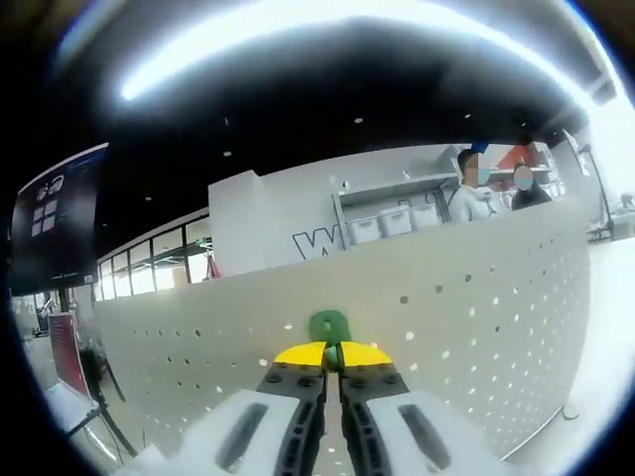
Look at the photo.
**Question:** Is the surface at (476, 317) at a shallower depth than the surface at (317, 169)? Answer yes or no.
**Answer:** yes

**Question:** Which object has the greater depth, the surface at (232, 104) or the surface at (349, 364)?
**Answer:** the surface at (232, 104)

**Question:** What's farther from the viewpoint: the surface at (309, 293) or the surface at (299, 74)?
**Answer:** the surface at (299, 74)

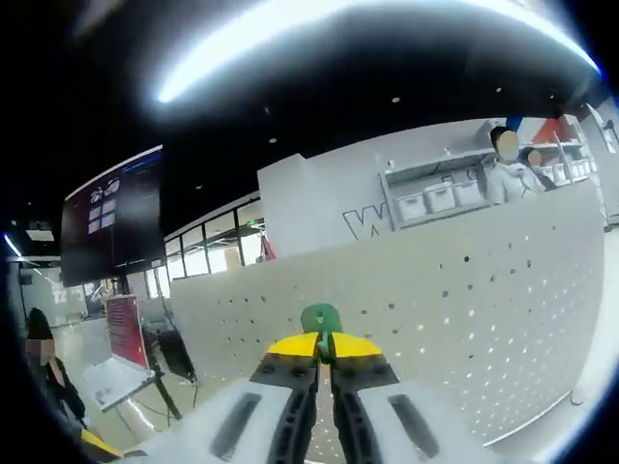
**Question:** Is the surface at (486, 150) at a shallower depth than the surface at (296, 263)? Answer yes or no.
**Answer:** no

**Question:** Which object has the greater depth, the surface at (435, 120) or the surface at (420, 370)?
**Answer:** the surface at (435, 120)

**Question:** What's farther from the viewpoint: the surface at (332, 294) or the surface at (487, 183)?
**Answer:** the surface at (487, 183)

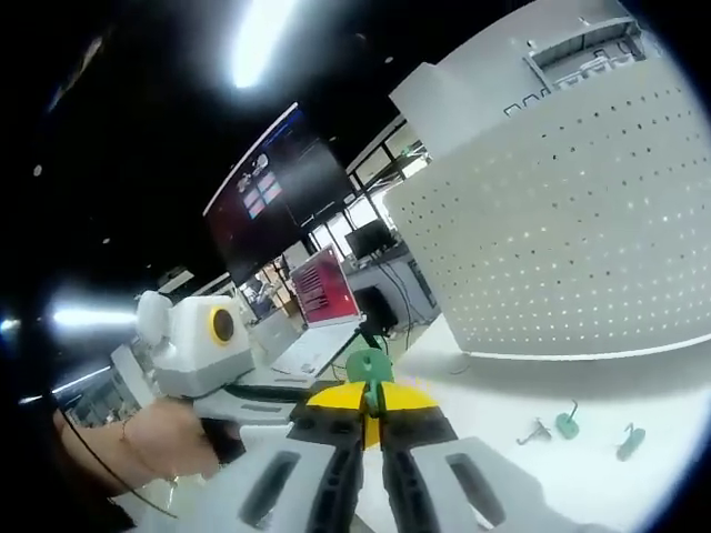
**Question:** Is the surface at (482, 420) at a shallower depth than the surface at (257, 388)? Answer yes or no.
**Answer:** no

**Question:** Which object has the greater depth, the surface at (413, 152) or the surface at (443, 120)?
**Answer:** the surface at (413, 152)

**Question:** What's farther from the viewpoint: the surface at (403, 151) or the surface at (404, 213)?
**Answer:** the surface at (403, 151)

